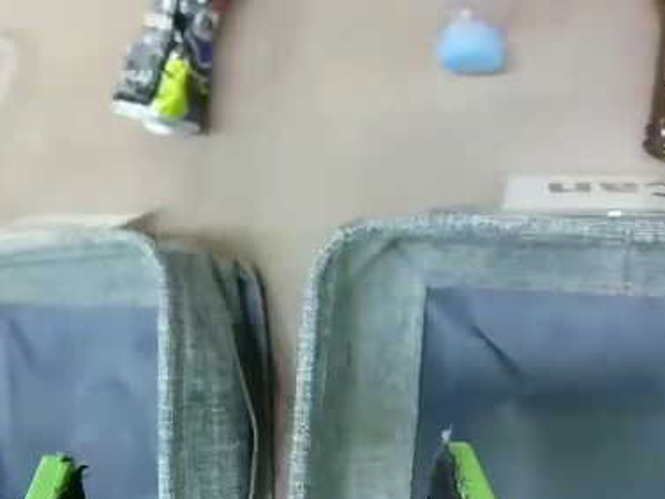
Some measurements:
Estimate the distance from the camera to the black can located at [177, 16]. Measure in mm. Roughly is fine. 342mm
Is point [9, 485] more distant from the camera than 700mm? no
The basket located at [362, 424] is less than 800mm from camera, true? yes
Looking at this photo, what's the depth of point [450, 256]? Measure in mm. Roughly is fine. 322mm
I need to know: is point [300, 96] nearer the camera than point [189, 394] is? no
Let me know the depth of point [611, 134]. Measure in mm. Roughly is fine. 311mm
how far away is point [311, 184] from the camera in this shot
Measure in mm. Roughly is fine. 363mm
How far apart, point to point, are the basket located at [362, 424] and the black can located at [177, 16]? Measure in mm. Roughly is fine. 251mm
